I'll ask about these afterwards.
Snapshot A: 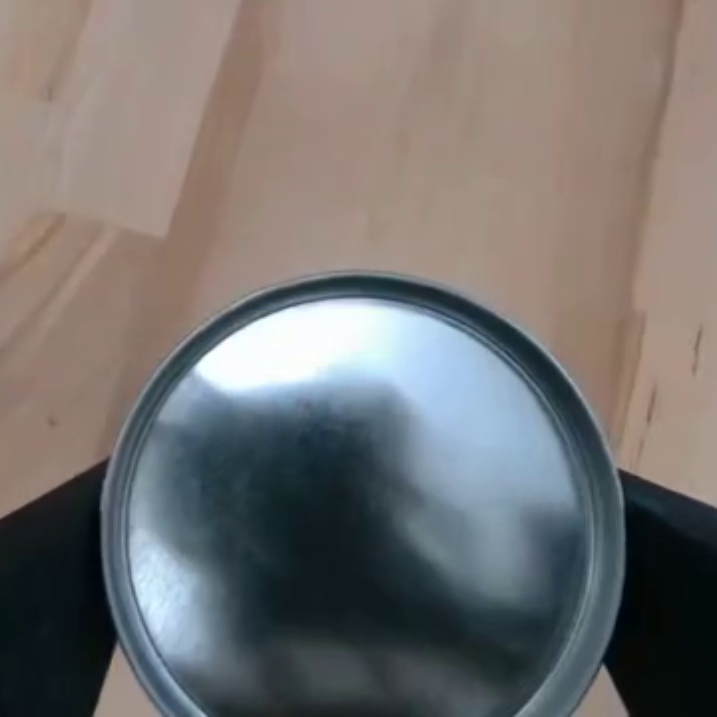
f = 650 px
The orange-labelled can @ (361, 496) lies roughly 28 mm from the fingertips.
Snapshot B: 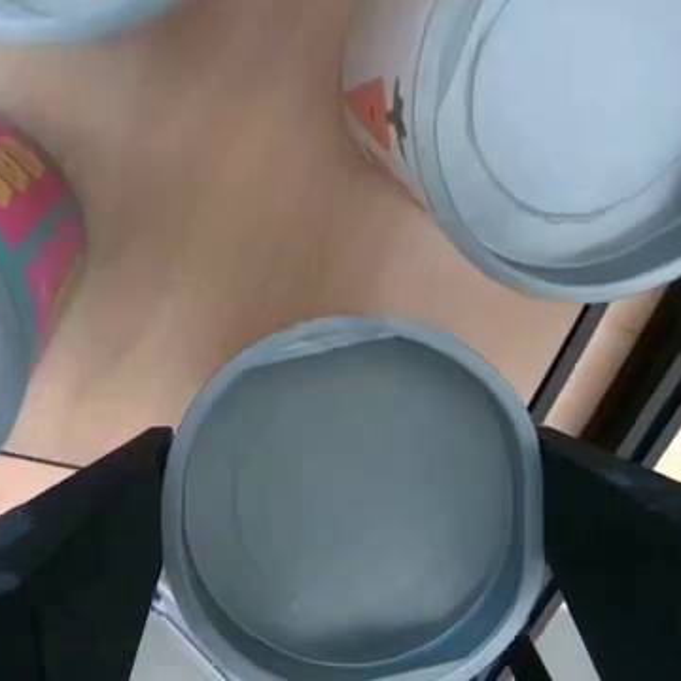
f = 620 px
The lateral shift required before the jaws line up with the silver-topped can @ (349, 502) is 2 mm to the left.
